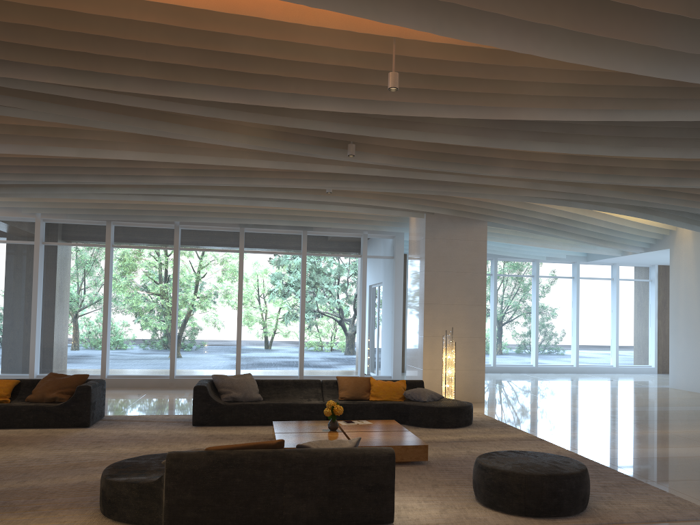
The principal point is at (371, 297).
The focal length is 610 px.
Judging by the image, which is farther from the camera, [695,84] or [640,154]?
[640,154]

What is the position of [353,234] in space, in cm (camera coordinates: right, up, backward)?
(-40, 144, -1393)

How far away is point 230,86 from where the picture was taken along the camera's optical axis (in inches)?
210

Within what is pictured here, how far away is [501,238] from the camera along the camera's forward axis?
48.6ft

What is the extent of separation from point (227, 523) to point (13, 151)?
18.8ft

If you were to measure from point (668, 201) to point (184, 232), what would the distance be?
9.56 meters

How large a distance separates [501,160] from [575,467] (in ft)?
14.0

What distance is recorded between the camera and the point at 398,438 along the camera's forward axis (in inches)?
269

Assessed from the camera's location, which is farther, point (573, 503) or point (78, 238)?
point (78, 238)

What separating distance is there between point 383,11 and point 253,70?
1683 millimetres

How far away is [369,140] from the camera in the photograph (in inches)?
286

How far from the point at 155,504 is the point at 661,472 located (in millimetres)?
5124

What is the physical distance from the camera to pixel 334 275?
13896mm

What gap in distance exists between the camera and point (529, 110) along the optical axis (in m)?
5.79

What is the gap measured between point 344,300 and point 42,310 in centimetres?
638

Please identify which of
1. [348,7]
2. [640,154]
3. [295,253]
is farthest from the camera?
[295,253]

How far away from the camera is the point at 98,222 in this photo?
12884mm

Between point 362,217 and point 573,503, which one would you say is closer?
point 573,503

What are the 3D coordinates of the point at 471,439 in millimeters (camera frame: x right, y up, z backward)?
(1320, -1865, -7976)

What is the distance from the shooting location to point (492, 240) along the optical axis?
48.1ft

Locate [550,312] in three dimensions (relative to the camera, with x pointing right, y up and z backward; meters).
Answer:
(5.65, -0.46, -19.07)

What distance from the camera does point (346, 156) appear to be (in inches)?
288

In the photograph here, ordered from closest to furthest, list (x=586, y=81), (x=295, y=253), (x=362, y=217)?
(x=586, y=81)
(x=362, y=217)
(x=295, y=253)
